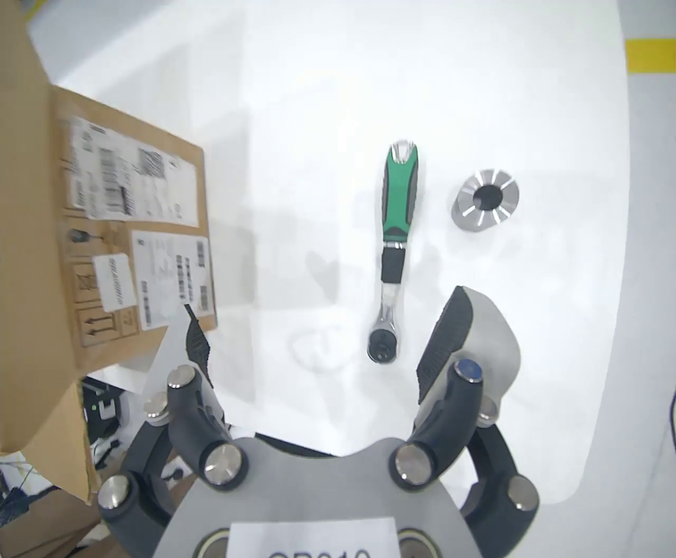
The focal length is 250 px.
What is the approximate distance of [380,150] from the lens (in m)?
0.243

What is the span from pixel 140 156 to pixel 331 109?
0.194 meters

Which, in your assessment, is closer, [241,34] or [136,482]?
[136,482]

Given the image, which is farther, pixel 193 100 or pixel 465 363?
pixel 193 100

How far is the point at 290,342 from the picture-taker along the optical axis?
29.9cm

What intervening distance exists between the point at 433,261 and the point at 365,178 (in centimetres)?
10.3

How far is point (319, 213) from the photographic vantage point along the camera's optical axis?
27.2 cm

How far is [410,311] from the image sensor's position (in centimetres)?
24.7

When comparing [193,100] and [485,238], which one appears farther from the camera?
[193,100]

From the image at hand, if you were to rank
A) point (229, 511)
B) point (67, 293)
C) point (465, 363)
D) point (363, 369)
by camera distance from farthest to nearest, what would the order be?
1. point (363, 369)
2. point (67, 293)
3. point (465, 363)
4. point (229, 511)

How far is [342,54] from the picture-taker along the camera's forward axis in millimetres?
246

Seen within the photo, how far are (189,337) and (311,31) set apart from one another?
12.73 inches

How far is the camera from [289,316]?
0.974ft

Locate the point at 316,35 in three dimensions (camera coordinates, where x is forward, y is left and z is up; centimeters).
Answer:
(25.4, 1.2, 24.9)

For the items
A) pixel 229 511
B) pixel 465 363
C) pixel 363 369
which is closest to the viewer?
pixel 229 511

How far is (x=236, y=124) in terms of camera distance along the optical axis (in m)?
0.299

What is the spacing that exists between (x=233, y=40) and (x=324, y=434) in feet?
1.572

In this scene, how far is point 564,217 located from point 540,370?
0.130m

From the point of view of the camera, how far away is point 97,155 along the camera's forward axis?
20.8cm

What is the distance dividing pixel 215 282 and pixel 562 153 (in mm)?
380

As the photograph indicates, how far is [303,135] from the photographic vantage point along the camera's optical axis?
0.887 feet

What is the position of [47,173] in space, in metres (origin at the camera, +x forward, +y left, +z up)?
(0.177, 0.209, 0.075)

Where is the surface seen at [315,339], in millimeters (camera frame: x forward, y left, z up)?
(287, 15, -75)
